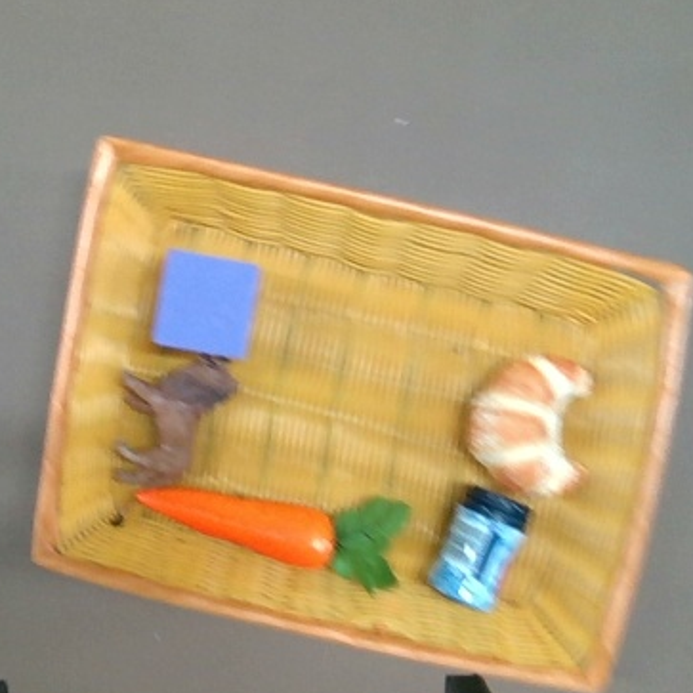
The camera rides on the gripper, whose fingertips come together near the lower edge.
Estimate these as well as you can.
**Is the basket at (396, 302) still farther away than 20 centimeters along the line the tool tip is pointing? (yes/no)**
yes

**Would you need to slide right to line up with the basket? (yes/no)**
yes

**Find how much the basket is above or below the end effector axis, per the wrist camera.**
10 centimeters up.

